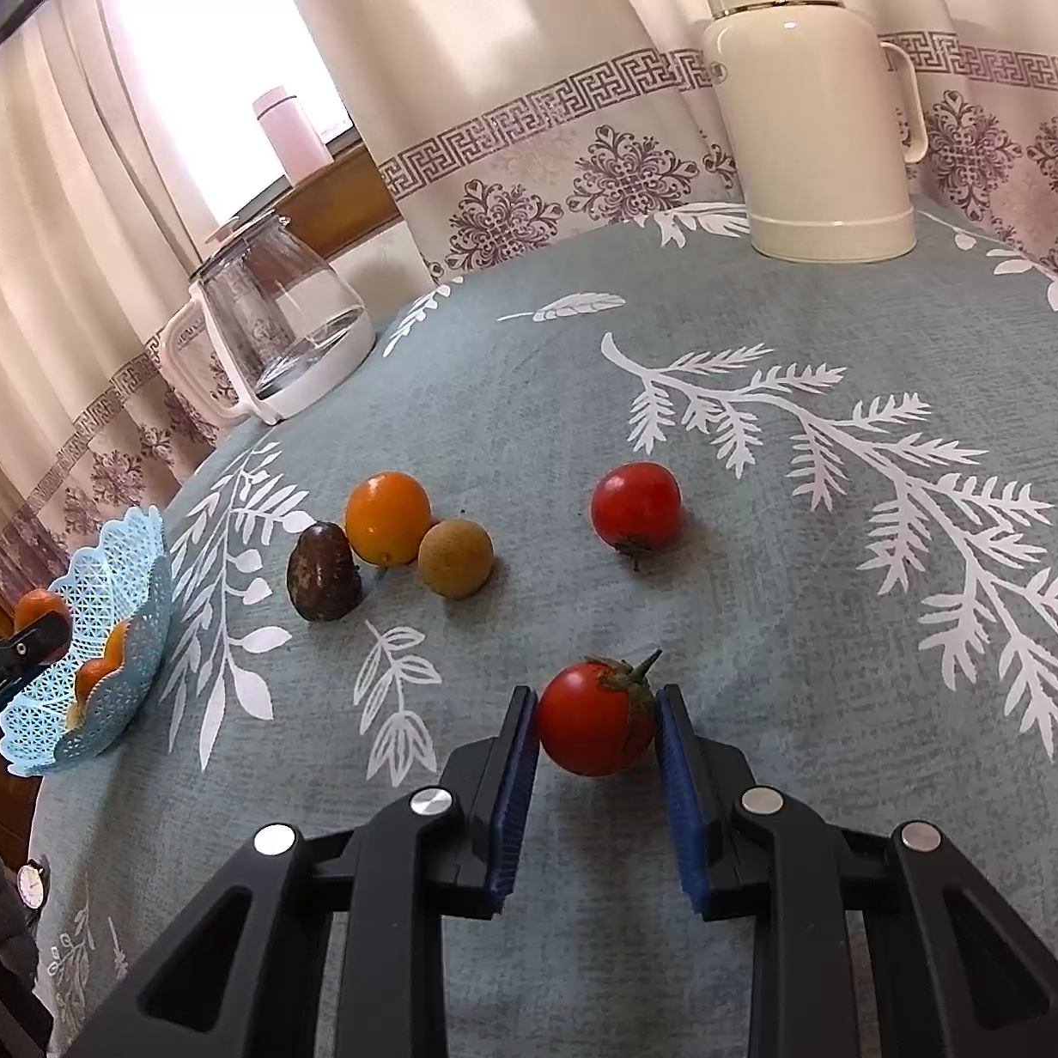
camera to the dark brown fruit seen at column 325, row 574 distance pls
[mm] 190mm.
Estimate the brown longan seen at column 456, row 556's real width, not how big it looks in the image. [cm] 2.8cm.
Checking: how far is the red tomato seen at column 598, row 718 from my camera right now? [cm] 10.7cm.
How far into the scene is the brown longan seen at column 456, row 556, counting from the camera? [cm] 17.6cm.
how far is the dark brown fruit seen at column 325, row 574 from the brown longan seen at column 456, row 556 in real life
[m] 0.062m.
